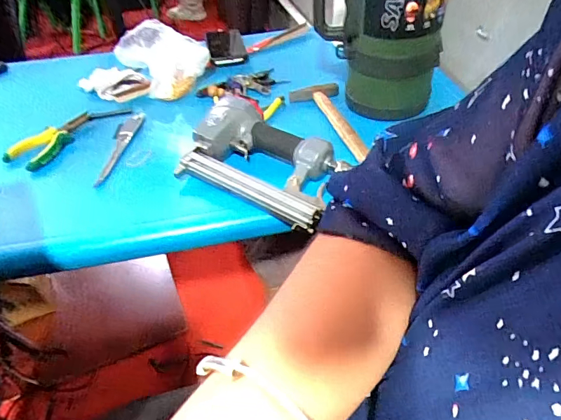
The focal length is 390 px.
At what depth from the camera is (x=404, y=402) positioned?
183mm

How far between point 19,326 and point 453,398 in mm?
1070

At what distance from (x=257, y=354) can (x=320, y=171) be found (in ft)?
1.260

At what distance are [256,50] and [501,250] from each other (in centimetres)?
85.7

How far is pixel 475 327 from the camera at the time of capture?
16.7 cm

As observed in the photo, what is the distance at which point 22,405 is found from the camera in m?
0.832

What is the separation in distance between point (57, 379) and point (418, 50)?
38.37 inches

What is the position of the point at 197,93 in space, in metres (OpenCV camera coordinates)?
(-0.161, -0.227, 0.760)

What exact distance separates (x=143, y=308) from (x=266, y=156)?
0.620 metres

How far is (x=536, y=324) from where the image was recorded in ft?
0.467

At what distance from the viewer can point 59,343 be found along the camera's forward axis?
0.951 metres

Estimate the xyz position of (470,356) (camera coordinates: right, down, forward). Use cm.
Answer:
(7.8, 6.1, 16.2)

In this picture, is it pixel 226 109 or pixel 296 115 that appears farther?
pixel 296 115

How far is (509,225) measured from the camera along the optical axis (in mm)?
166

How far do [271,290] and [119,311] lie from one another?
41.0cm

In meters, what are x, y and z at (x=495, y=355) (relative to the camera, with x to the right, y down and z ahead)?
(0.083, 0.056, 0.150)

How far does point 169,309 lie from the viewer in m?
1.008

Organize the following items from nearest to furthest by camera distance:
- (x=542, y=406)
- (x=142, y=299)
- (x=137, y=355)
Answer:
(x=542, y=406), (x=137, y=355), (x=142, y=299)

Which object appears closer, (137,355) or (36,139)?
(36,139)

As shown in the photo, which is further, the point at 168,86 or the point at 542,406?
the point at 168,86

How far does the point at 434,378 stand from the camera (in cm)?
17.3

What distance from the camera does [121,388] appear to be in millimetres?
873

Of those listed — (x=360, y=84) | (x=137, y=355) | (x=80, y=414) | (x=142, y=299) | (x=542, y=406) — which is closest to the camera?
(x=542, y=406)
